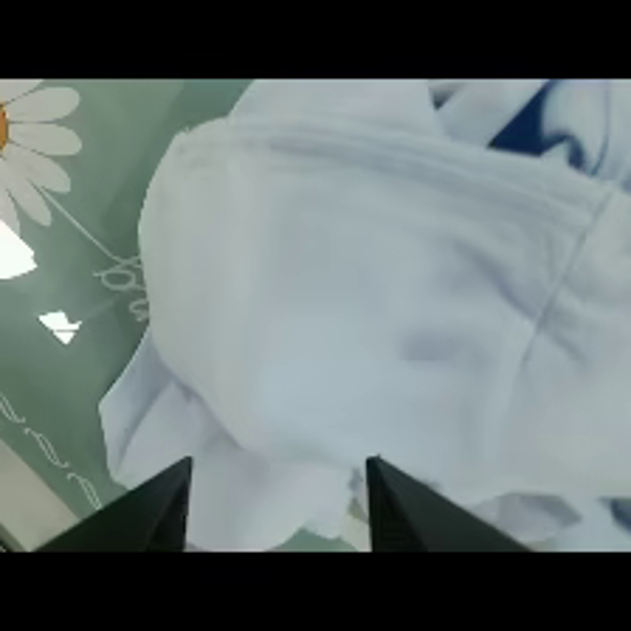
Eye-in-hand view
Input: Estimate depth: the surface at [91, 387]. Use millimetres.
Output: I'd say 365 mm.
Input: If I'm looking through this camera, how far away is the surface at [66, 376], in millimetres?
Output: It's roughly 368 mm from the lens.
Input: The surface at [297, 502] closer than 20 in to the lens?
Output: Yes
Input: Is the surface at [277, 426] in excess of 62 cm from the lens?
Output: No
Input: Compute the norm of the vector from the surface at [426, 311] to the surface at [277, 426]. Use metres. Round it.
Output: They're about 0.09 m apart.
